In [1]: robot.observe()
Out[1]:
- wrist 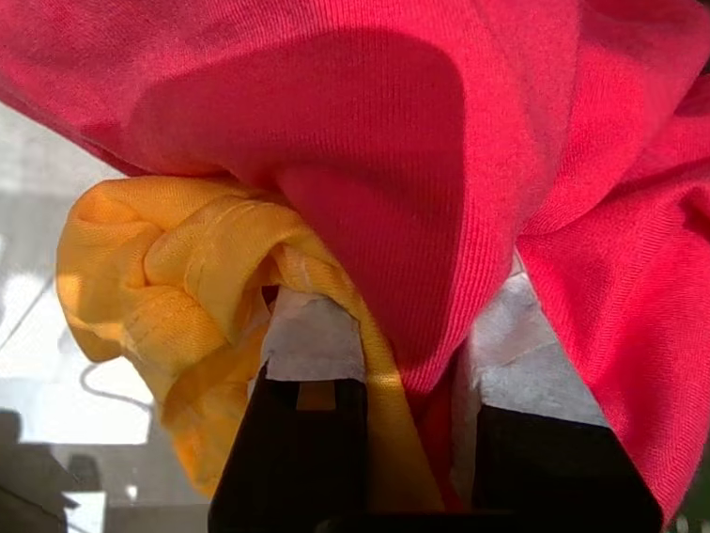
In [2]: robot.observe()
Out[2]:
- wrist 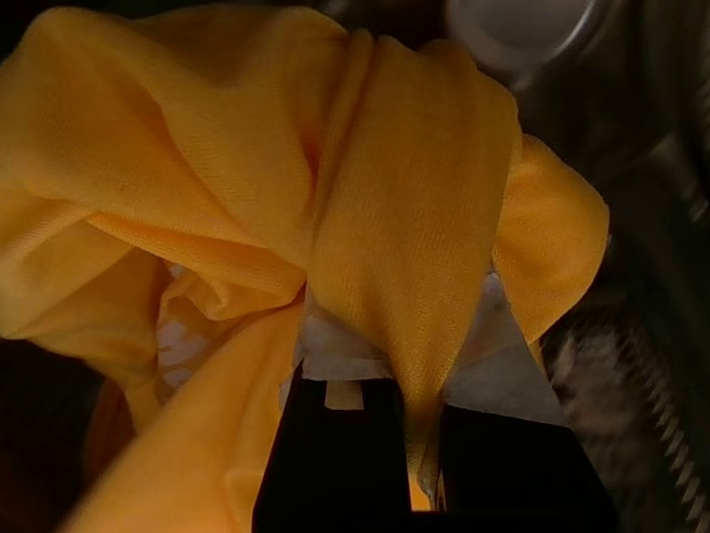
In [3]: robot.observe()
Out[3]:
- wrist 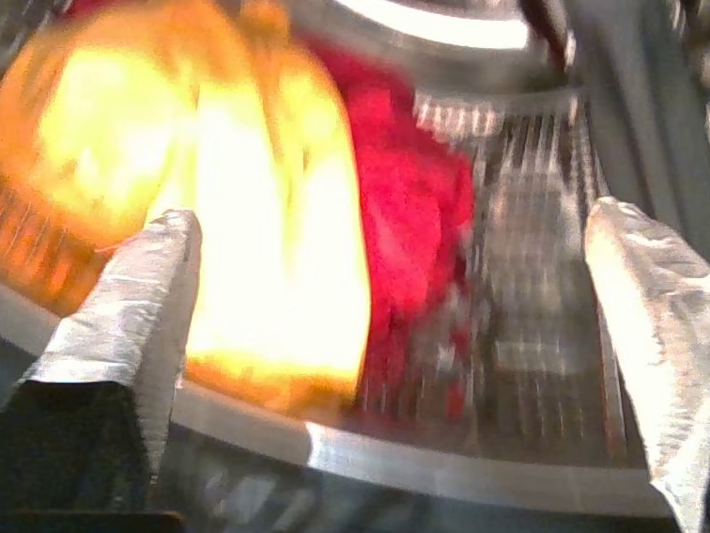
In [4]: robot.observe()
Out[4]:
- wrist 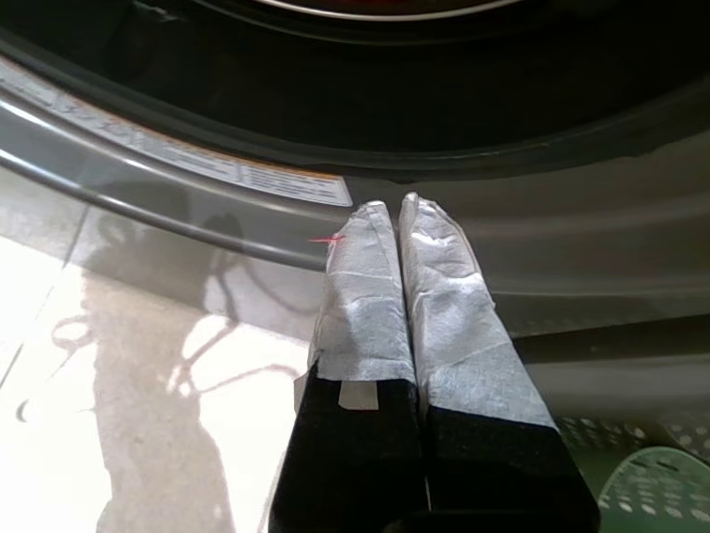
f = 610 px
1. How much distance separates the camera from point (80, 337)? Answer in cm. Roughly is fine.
about 62 centimeters
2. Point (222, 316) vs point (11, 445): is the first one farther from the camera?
yep
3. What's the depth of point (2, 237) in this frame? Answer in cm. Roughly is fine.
about 61 centimeters
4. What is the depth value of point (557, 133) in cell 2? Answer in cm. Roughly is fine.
about 52 centimeters
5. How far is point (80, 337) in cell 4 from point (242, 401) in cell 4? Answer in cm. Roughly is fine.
about 18 centimeters
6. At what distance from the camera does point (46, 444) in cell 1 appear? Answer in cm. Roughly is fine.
about 62 centimeters
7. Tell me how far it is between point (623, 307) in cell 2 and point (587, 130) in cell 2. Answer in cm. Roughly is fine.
about 15 centimeters
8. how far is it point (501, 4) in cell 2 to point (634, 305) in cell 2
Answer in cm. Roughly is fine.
about 26 centimeters
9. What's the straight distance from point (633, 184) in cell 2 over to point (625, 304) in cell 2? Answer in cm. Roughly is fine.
about 10 centimeters
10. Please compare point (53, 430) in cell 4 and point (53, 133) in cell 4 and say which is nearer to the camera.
point (53, 133) in cell 4
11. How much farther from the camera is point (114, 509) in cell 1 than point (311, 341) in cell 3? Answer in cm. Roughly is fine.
35 centimeters
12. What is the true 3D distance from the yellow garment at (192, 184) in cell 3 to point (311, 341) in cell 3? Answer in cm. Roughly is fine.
about 9 centimeters
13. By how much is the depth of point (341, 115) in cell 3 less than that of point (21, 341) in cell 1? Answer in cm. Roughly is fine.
33 centimeters
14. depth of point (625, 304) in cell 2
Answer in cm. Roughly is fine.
about 50 centimeters
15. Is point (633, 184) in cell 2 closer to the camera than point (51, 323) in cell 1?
yep
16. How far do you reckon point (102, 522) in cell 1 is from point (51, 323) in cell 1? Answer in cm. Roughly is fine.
about 21 centimeters
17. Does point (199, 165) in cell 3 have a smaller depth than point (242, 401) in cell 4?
yep
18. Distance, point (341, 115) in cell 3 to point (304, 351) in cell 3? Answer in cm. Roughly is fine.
about 11 centimeters
